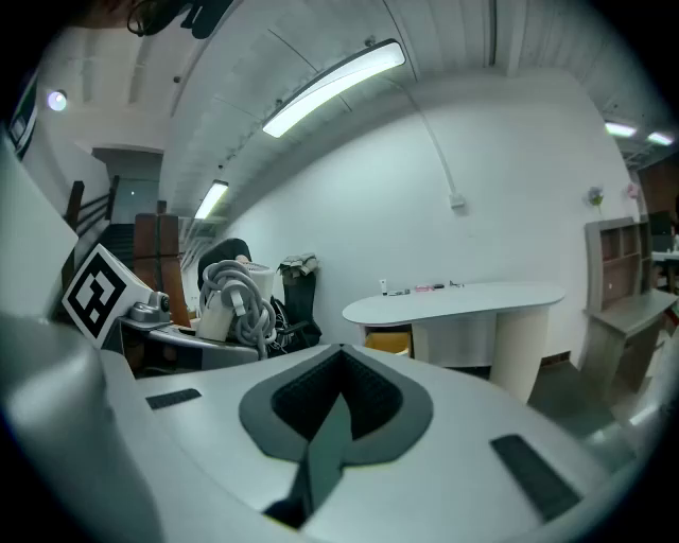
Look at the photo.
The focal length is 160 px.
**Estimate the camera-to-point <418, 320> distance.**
~59.9 cm

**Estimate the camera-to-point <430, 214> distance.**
~100.3 cm

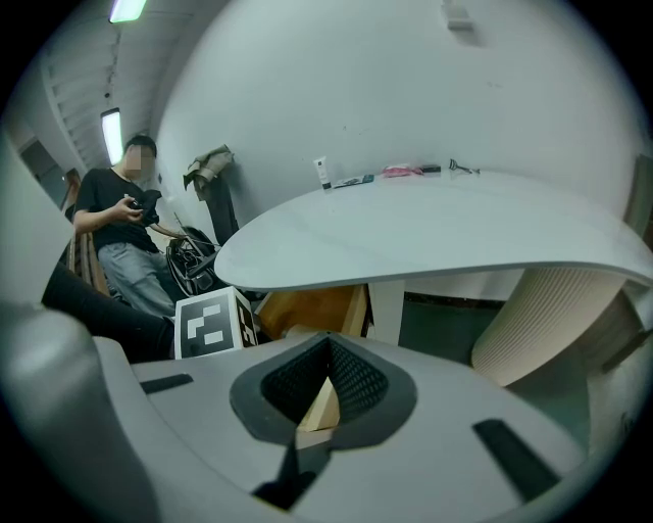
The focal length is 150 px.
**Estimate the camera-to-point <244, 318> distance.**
~13.6 cm

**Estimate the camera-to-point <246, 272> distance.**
~20.7 cm

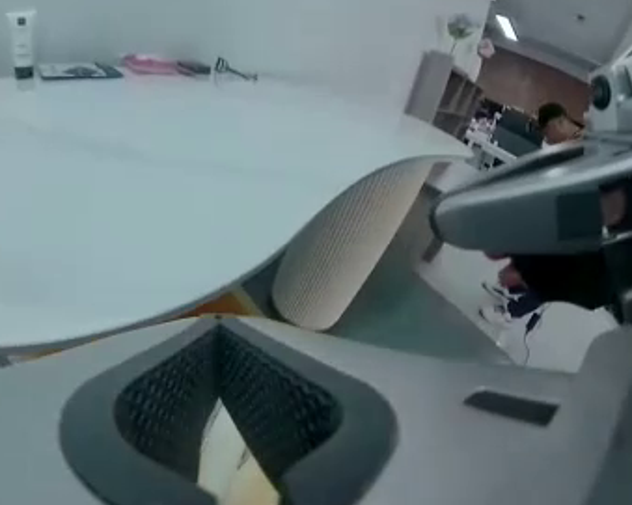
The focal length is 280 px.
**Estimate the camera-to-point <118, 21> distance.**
~34.0 cm

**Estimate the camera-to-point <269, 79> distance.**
~69.2 cm

